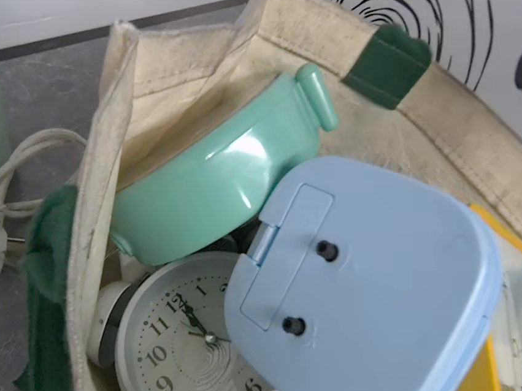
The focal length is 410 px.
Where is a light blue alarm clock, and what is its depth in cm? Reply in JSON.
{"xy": [361, 296], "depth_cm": 14.4}
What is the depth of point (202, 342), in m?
0.222
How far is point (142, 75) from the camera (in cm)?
17.0
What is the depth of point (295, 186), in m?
0.174
